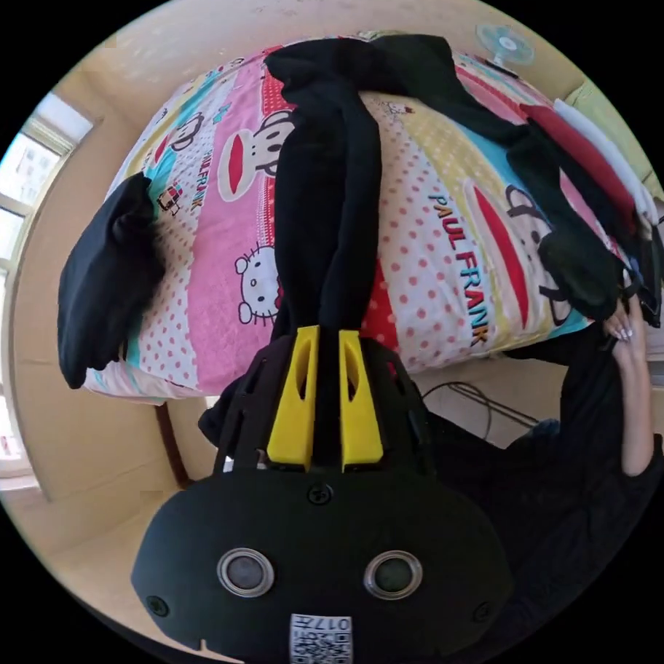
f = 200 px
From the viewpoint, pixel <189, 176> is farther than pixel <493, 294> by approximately 9.0 centimetres.
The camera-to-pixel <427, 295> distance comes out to 17.9 centimetres.
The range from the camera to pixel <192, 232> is 23.6 centimetres.
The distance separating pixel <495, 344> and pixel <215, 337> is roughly 31.0 centimetres.
